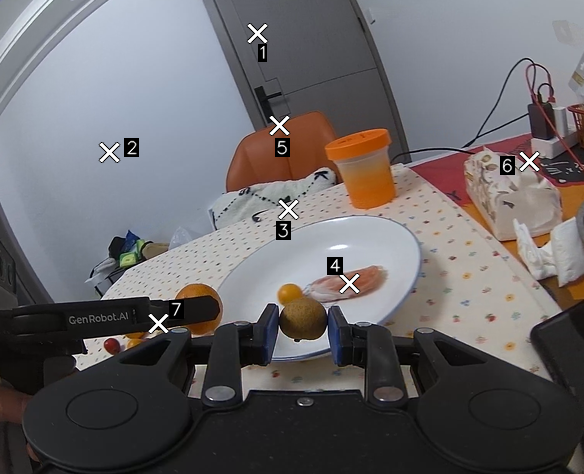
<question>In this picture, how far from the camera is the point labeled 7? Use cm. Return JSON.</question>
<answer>{"estimate_cm": 14.3}</answer>
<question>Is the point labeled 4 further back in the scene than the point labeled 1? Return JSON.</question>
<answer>{"estimate": false}</answer>
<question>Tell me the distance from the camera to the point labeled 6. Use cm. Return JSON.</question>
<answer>{"estimate_cm": 36.4}</answer>
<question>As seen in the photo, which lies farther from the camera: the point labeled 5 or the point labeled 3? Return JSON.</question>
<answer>{"estimate": "point labeled 5"}</answer>
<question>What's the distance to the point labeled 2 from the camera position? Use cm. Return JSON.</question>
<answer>{"estimate_cm": 166.4}</answer>
